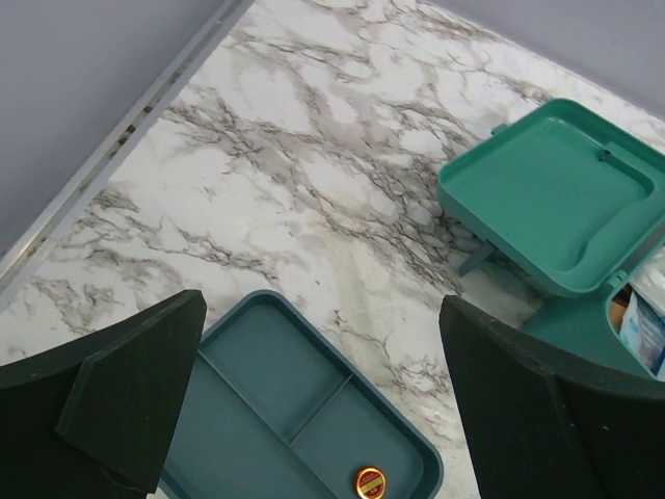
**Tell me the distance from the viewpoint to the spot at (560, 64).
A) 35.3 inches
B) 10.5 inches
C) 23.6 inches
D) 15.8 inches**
C) 23.6 inches

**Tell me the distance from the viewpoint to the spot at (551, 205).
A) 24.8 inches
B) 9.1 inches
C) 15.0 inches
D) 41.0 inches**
C) 15.0 inches

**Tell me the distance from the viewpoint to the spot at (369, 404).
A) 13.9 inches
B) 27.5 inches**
A) 13.9 inches

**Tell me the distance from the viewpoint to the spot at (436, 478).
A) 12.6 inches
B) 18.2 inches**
A) 12.6 inches

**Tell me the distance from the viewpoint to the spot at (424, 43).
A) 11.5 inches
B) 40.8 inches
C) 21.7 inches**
C) 21.7 inches

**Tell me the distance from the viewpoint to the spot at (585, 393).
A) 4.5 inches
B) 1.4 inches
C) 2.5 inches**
C) 2.5 inches

